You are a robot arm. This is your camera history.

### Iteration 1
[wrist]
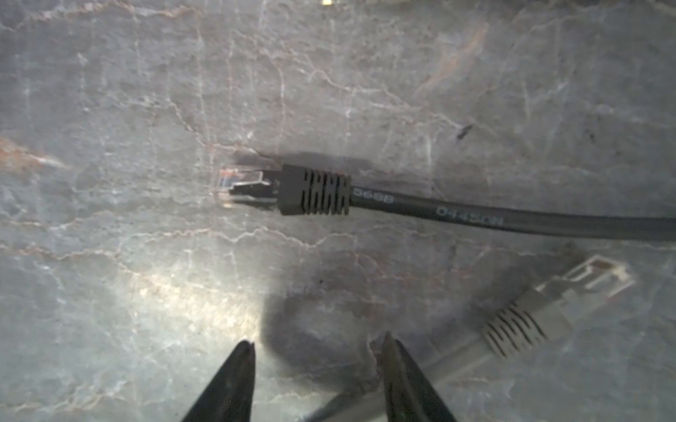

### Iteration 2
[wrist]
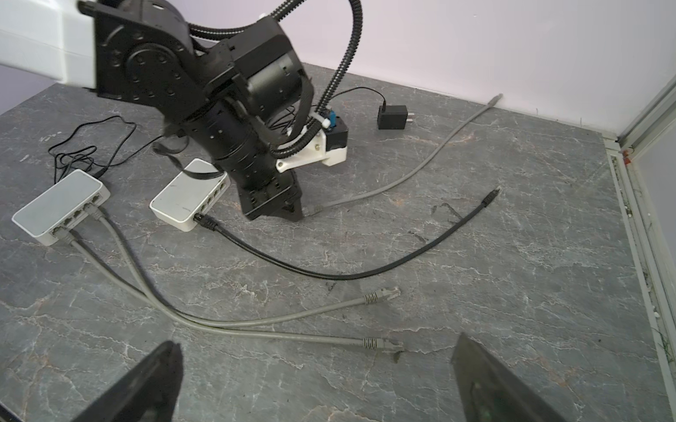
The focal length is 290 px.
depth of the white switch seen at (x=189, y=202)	41 cm.
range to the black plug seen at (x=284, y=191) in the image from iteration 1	9 cm.
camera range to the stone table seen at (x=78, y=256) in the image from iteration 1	10 cm.
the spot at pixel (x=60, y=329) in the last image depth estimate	33 cm.
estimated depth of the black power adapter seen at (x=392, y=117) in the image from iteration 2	52 cm.
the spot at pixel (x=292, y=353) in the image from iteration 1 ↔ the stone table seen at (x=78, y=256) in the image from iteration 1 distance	9 cm.
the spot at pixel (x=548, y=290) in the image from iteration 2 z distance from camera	39 cm.
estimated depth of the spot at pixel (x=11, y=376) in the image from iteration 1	11 cm.
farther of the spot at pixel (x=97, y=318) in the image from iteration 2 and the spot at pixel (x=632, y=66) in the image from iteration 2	The spot at pixel (x=632, y=66) in the image from iteration 2.
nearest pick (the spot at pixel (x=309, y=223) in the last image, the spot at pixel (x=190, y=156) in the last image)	The spot at pixel (x=309, y=223) in the last image.
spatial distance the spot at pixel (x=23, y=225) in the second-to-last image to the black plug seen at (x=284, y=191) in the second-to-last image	11 cm.
